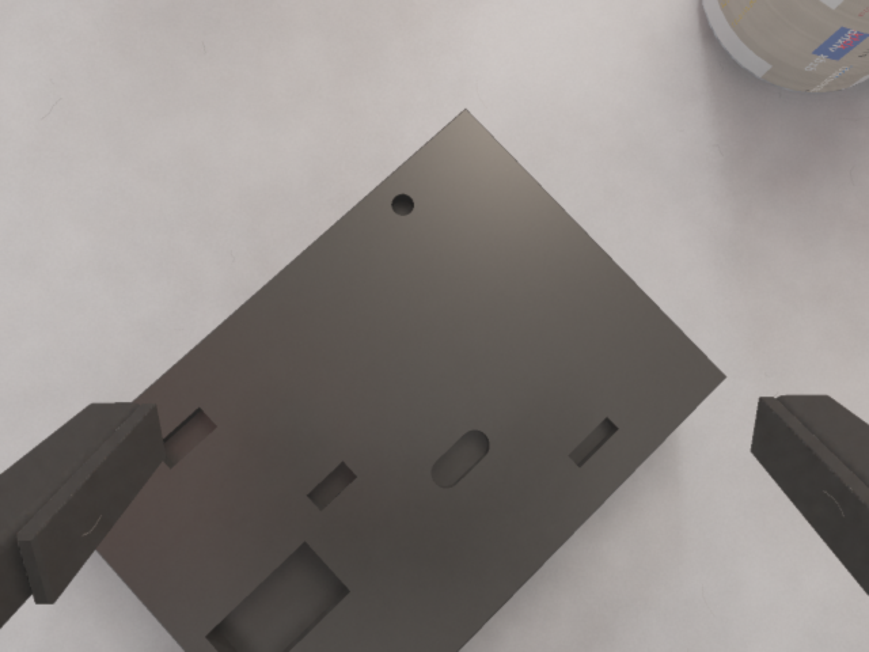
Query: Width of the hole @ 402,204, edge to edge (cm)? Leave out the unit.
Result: 0.6
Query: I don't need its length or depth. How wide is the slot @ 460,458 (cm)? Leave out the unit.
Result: 0.8
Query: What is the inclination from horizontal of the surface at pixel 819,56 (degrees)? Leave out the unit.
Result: 90
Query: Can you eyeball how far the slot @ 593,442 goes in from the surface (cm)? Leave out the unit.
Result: 0.5
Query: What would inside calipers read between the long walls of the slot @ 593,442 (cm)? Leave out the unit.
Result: 0.4
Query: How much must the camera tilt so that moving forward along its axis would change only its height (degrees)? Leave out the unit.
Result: 8
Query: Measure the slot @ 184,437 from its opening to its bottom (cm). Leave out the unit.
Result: 0.5
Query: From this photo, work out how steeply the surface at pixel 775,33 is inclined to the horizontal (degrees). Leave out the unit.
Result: 90
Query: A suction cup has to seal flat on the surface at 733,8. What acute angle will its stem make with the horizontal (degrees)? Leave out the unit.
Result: 0
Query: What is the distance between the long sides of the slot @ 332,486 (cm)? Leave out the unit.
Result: 0.6
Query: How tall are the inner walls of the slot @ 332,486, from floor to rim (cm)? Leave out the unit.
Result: 0.6
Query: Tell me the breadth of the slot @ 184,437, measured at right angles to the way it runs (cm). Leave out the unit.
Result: 0.7
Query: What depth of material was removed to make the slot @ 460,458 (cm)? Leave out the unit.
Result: 0.5
